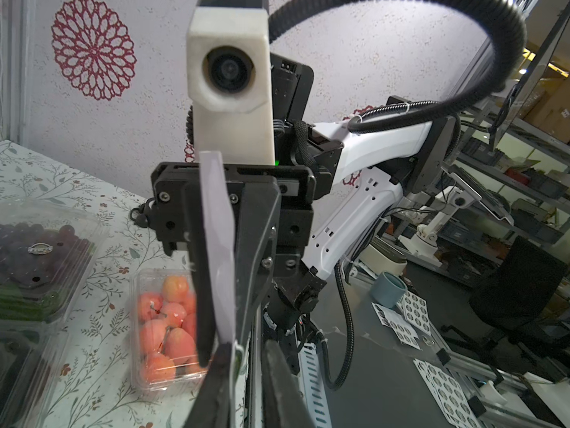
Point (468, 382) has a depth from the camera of 69 cm.
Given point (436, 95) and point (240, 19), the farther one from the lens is point (436, 95).
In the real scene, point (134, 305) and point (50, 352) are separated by 11 cm, point to point.
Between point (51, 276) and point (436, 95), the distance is 83 cm.
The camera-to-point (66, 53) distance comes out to 56 cm.
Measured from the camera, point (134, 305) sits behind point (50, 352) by 10 cm.
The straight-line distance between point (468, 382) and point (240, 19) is 88 cm.
